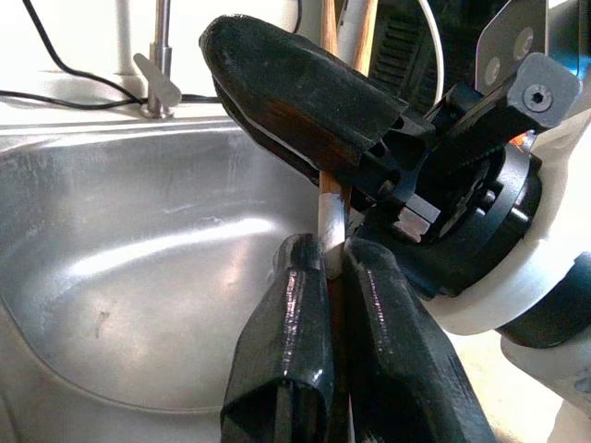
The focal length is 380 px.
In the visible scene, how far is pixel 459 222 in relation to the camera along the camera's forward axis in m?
0.101

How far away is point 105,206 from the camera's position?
454 mm

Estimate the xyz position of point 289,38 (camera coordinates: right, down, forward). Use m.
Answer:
(-0.003, -0.050, 0.101)

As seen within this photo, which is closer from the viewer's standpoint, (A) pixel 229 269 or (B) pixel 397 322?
(B) pixel 397 322

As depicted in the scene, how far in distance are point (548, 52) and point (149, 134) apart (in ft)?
1.453

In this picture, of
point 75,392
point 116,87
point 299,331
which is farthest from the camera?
point 116,87

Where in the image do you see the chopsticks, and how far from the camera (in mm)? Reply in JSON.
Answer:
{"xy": [330, 217], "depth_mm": 101}

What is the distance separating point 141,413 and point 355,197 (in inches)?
5.67

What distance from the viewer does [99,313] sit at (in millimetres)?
424

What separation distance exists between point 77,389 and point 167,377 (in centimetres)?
22.9

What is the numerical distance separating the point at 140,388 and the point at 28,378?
0.720 ft

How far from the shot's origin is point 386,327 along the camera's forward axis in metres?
0.063

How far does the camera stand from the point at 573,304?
0.318 feet

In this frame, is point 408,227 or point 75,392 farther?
point 75,392

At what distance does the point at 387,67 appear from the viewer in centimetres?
59.1

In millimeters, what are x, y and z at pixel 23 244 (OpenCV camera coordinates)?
(-276, 22, 371)

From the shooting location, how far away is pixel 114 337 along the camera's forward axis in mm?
406

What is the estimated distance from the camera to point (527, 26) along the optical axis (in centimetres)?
11.3
